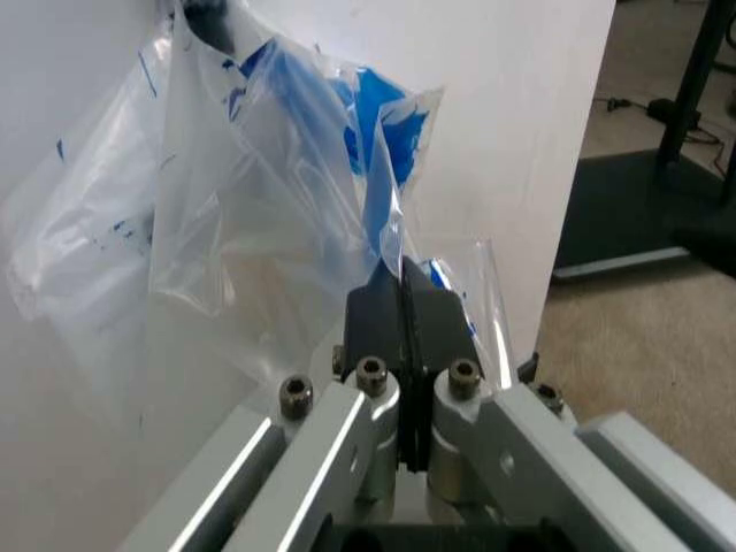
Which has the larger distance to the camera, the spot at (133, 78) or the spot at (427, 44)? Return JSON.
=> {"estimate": "spot at (427, 44)"}
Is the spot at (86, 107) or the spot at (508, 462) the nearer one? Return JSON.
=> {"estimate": "spot at (508, 462)"}
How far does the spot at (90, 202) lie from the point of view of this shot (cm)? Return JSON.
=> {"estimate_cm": 22.3}
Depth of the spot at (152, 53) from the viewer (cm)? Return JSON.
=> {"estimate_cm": 22.7}
